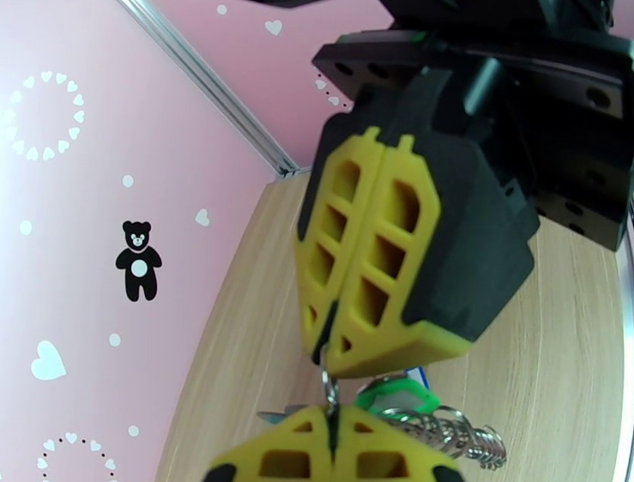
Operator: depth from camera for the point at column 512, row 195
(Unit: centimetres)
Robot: About 8.4 centimetres.
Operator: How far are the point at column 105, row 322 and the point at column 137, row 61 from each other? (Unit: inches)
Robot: About 20.5 inches.
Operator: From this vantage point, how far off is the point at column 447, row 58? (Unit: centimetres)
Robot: About 7.9 centimetres.
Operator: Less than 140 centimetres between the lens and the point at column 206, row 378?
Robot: Yes.
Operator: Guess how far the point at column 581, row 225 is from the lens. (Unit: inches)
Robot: About 3.3 inches.
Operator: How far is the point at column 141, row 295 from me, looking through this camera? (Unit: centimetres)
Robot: About 59.7 centimetres.
